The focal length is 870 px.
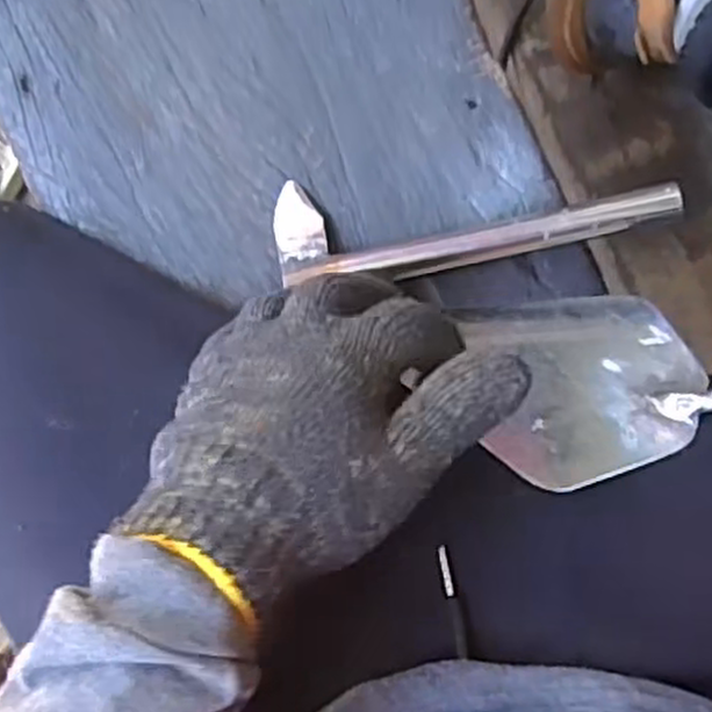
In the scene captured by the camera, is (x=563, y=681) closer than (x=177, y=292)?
Yes

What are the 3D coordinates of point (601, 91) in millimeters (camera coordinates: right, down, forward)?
(201, -218, 729)

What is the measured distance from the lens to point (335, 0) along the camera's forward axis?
43.6 cm

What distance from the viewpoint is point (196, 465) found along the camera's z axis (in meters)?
0.314

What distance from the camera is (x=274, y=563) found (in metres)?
0.301

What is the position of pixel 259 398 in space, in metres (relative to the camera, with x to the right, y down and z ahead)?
(-0.037, 0.017, 0.331)

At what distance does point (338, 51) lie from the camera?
1.440 ft

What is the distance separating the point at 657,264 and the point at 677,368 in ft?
1.222

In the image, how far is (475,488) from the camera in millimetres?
373

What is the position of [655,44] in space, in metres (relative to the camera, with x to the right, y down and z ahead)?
(0.208, -0.216, 0.617)

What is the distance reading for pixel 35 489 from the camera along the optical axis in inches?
15.00

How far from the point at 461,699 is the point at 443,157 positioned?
0.256m

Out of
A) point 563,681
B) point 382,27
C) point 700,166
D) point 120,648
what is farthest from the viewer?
point 700,166

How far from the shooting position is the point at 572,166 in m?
0.740

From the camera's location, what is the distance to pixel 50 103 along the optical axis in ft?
1.498

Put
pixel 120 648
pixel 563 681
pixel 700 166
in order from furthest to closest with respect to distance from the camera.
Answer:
pixel 700 166 > pixel 563 681 > pixel 120 648

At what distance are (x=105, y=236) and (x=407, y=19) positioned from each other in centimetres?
19.2

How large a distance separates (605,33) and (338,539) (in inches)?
18.95

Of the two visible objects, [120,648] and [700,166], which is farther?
[700,166]

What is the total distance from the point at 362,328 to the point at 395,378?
0.085 ft

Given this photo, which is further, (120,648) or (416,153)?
(416,153)

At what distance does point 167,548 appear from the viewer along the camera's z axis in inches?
11.44

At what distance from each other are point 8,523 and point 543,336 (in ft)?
0.862
